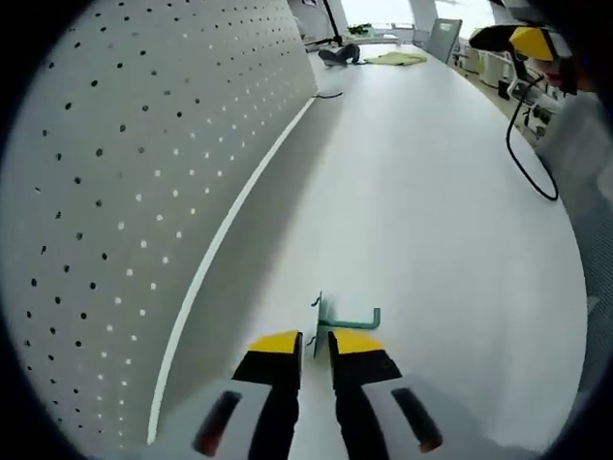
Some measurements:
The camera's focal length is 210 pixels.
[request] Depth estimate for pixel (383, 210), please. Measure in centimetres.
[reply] About 16.9 cm
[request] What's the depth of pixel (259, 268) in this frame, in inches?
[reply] About 6.8 in
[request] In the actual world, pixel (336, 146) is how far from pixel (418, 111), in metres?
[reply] About 0.168 m
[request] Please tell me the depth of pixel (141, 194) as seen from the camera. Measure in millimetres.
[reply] About 119 mm
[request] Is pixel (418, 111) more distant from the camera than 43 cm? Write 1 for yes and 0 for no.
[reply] 0
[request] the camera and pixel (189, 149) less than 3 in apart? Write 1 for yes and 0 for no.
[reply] 0
